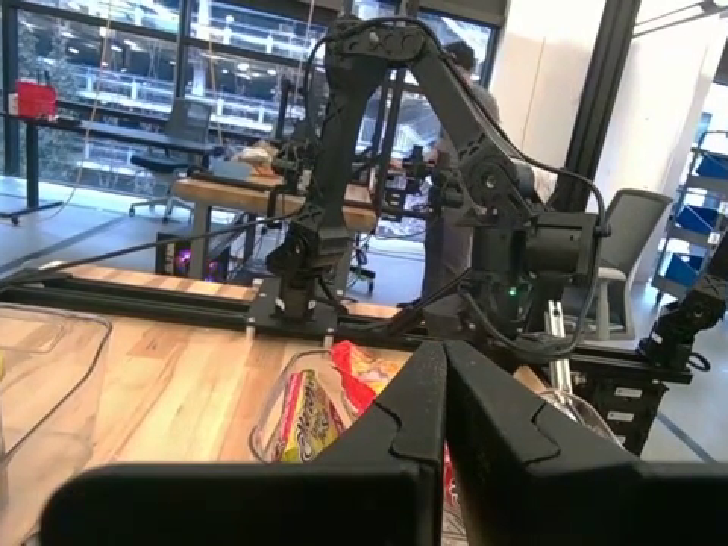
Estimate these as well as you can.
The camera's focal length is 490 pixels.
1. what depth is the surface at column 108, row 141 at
About 436cm.
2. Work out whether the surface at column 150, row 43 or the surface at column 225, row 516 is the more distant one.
The surface at column 150, row 43.
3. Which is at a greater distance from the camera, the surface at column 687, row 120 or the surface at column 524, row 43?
The surface at column 524, row 43.
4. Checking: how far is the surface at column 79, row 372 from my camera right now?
About 54cm.
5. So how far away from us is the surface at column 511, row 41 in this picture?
About 413cm.
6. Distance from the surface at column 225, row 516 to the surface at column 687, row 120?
About 434cm.
